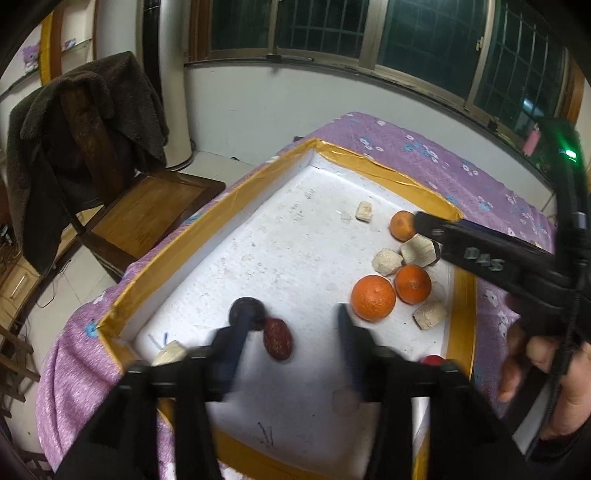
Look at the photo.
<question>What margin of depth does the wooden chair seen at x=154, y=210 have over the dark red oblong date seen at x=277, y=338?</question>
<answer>464 mm</answer>
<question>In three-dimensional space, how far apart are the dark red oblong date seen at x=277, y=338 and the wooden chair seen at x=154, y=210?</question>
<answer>646 mm</answer>
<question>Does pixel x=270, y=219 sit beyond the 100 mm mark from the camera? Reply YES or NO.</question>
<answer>YES</answer>
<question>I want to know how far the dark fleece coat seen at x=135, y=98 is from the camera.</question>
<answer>497 mm</answer>
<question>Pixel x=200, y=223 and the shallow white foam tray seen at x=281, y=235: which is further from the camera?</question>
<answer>The shallow white foam tray seen at x=281, y=235</answer>
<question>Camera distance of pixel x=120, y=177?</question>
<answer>602 mm</answer>
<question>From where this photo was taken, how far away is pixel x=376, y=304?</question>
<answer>149 mm</answer>
